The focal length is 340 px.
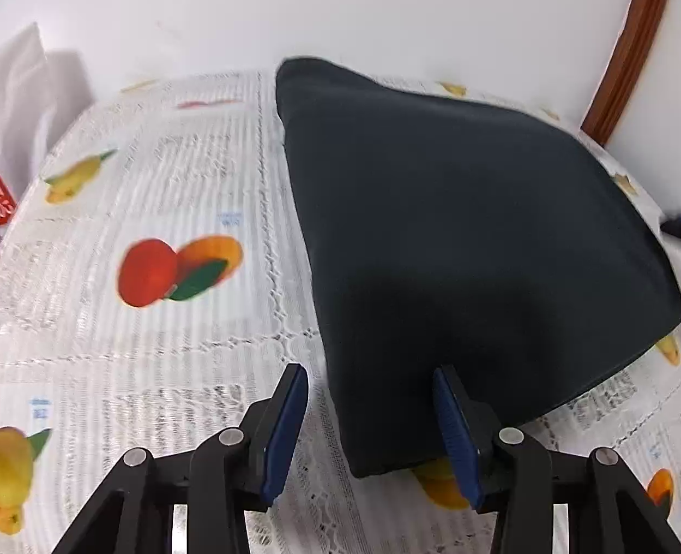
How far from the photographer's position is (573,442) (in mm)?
136

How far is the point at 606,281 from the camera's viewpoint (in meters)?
0.15

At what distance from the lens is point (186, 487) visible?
0.06 m

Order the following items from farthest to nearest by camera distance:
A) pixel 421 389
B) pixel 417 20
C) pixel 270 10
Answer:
pixel 417 20 > pixel 270 10 > pixel 421 389

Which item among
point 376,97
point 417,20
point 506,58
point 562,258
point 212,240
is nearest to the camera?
point 562,258

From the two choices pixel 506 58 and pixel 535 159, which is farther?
pixel 506 58

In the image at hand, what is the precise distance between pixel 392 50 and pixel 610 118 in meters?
0.54

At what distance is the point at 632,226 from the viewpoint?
18.8 centimetres

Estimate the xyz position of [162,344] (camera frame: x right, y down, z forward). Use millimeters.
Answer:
(-93, 34, 154)

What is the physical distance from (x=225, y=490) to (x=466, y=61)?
0.62 metres

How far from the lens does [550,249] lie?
157mm

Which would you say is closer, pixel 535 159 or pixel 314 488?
pixel 314 488

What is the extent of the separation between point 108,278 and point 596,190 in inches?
13.84

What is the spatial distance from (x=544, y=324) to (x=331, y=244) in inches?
4.13

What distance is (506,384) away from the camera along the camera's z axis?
119 millimetres

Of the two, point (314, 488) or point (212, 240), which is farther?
point (212, 240)

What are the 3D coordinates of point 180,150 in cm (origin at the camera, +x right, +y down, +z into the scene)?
(-14.5, -11.3, 26.2)

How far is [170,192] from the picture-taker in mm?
226

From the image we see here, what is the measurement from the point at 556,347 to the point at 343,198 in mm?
125

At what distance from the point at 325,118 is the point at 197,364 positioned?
6.59 inches

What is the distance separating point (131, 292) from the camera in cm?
17.0

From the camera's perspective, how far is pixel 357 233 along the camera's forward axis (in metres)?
0.15

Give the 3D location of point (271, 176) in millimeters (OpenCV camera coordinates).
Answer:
(-54, -77, 249)
